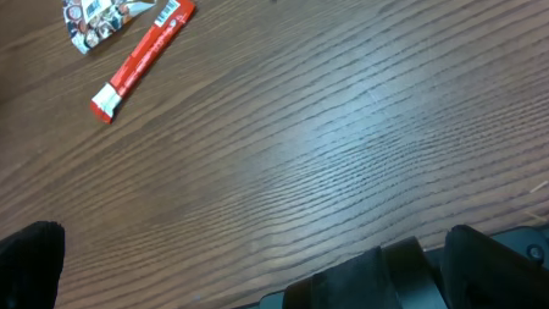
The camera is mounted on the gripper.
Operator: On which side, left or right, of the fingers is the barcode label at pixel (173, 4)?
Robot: left
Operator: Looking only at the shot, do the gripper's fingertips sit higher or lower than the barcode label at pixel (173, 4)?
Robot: lower
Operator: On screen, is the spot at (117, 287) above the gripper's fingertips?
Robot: no
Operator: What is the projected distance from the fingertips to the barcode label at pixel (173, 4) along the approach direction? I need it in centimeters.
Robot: 35.5
